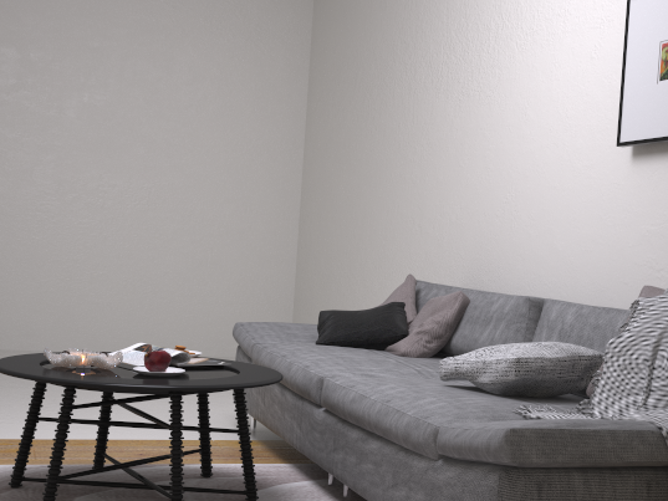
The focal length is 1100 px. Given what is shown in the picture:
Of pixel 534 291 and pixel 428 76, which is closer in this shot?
pixel 534 291

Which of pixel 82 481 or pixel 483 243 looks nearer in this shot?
pixel 82 481

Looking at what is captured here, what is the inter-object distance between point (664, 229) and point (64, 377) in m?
2.14

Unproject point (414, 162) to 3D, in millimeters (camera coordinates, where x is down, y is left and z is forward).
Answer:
(-514, -473, 6419)

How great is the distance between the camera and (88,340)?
8.36 m

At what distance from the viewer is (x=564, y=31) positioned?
478 centimetres

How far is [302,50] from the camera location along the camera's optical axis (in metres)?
8.79

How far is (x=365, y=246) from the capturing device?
7192mm

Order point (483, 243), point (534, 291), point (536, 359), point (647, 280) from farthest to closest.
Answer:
1. point (483, 243)
2. point (534, 291)
3. point (647, 280)
4. point (536, 359)

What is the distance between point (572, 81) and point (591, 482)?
8.09ft

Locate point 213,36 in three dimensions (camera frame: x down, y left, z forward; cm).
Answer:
(-164, 92, 859)

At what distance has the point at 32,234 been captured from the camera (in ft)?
27.0

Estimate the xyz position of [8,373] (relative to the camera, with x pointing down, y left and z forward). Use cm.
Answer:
(38, 99, 341)

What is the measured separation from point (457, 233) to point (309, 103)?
129 inches

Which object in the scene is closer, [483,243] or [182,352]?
[182,352]

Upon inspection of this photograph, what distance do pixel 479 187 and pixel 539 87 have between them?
0.72m

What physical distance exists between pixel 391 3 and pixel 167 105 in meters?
2.25

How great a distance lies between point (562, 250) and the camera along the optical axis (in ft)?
15.3

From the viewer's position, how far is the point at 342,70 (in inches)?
312

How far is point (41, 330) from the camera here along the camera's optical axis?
8260 millimetres

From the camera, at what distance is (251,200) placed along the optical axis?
8.70 m

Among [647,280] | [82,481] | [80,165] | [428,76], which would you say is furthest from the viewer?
[80,165]

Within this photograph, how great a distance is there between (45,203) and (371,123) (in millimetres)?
2613
